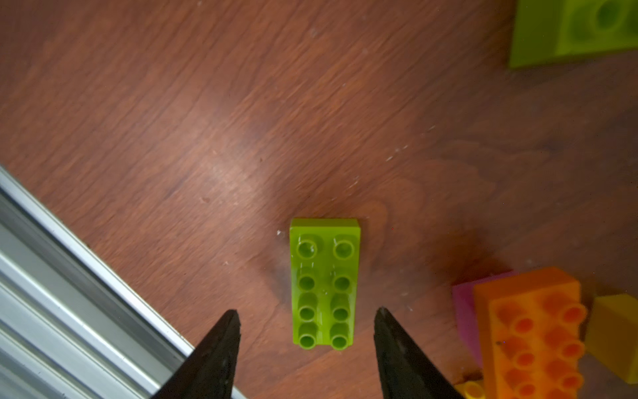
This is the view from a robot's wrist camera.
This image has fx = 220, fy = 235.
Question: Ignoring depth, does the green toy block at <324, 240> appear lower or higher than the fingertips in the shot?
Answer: The green toy block at <324, 240> is higher in the shot.

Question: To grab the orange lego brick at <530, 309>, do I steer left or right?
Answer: It's right for the orange lego brick at <530, 309>.

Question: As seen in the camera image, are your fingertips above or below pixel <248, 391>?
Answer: The fingertips appear above pixel <248, 391> in the camera image.

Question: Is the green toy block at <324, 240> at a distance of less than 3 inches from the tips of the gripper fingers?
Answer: yes

